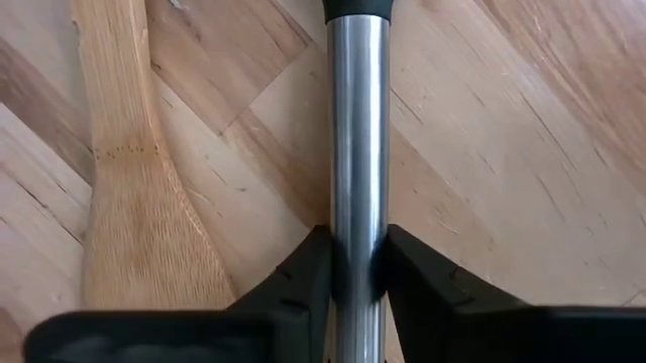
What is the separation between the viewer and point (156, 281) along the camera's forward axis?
9.6 cm

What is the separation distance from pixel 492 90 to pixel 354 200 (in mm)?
49

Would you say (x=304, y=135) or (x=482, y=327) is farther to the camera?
(x=304, y=135)

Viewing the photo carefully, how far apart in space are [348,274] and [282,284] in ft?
0.098

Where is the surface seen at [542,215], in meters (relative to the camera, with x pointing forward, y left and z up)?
(0.096, -0.063, -0.010)

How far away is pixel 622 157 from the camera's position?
0.307 feet

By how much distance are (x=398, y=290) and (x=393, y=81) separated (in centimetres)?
5.6

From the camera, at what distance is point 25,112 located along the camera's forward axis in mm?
90

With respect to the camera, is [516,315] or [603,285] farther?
[603,285]

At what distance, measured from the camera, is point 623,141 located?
0.304 ft

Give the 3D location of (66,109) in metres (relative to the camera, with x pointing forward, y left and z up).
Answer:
(0.089, 0.073, 0.020)

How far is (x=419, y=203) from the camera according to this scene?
95 mm

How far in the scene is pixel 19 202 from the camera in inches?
3.71

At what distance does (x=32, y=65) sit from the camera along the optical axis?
0.287 ft

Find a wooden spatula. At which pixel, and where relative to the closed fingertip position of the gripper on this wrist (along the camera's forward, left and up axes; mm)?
[132, 202], offset (-17, 66, 13)

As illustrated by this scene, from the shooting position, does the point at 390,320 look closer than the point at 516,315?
No

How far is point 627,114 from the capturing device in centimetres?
9.1

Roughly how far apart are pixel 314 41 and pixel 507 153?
6.3 cm
